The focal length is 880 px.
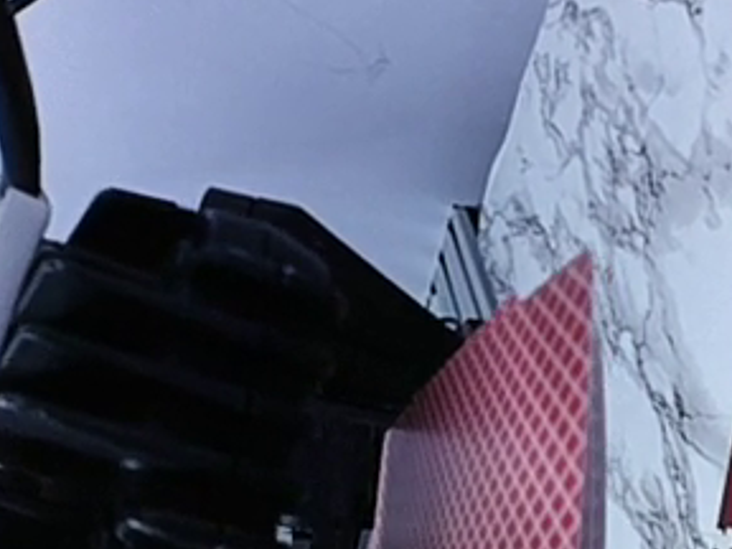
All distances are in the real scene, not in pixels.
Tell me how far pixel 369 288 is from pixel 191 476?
0.098m

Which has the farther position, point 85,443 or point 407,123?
point 407,123

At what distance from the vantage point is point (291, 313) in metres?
0.069

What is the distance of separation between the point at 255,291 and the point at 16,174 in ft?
0.109

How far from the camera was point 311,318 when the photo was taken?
0.069 m

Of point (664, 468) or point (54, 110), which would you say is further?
point (54, 110)

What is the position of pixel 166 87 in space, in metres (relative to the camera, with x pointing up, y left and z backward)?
(0.131, 0.145, -0.610)

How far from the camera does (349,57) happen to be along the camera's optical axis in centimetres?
59.8

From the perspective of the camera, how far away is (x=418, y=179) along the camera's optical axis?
66.5 cm

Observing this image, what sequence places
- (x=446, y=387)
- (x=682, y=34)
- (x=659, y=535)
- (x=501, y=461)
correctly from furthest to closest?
(x=682, y=34)
(x=659, y=535)
(x=446, y=387)
(x=501, y=461)

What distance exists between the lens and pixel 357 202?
68.1 cm

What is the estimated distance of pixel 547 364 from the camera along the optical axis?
0.352 ft

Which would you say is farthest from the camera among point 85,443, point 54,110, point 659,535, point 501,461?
point 54,110

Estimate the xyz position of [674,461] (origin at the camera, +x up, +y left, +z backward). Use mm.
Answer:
(-72, -115, -312)

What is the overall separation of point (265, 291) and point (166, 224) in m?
0.013

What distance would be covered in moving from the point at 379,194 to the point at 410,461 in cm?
52.6

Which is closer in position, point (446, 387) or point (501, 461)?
point (501, 461)

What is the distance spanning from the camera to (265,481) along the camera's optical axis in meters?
0.063

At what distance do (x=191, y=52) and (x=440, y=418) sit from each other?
0.500 metres

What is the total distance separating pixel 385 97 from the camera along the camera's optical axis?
2.031 ft

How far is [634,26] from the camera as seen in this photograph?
0.382 m

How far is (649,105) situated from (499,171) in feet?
0.674

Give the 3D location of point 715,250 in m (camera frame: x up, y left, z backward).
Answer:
(0.008, -0.125, -0.298)
